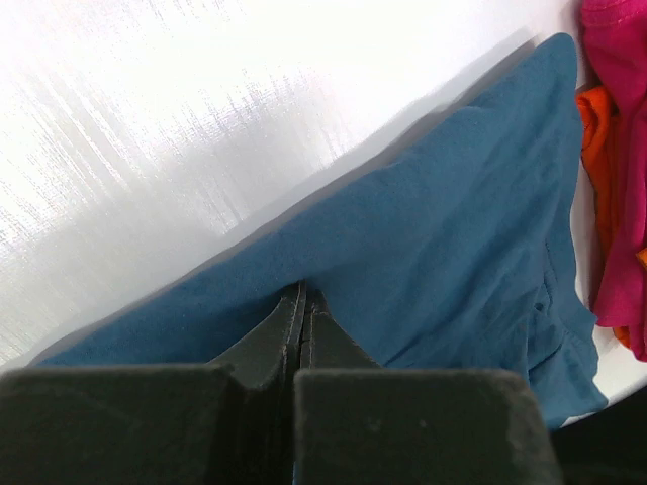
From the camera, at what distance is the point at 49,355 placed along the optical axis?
4.45 inches

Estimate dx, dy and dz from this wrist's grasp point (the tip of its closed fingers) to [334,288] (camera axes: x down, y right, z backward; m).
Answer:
(-0.003, 0.009, 0.000)

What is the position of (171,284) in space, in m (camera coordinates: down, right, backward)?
(0.012, -0.049, -0.126)

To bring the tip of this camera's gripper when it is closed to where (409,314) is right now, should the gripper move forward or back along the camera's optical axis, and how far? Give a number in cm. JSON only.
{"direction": "forward", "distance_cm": 2.2}

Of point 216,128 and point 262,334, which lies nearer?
point 262,334

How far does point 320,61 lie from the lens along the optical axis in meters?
0.129

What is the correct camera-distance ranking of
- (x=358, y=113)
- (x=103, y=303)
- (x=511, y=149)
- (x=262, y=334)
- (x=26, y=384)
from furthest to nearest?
(x=511, y=149), (x=358, y=113), (x=103, y=303), (x=262, y=334), (x=26, y=384)

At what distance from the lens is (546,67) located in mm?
161

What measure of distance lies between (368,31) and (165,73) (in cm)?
7.0

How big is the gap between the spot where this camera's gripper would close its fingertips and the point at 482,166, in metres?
0.088

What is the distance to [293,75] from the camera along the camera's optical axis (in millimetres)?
126

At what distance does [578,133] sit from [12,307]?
0.232m

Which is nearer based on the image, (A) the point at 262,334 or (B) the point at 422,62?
(A) the point at 262,334

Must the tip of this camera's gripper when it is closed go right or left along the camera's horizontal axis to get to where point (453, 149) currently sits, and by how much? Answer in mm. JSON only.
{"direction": "right", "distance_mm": 54}

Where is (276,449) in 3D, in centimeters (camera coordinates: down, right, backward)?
(3.1, -0.8, -6.1)

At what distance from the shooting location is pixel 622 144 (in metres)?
0.202

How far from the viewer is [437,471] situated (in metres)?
0.029

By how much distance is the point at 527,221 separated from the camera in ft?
0.602

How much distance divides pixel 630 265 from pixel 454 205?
0.505 ft

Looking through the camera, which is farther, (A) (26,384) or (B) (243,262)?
(B) (243,262)

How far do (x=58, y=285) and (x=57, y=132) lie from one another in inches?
1.63

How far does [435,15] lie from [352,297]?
0.111 meters

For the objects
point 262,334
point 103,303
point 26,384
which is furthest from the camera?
point 103,303

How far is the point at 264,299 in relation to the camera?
135 millimetres

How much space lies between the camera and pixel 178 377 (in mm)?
33

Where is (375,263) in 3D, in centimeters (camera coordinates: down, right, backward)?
(0.6, 1.9, -15.2)

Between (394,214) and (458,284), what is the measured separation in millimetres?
57
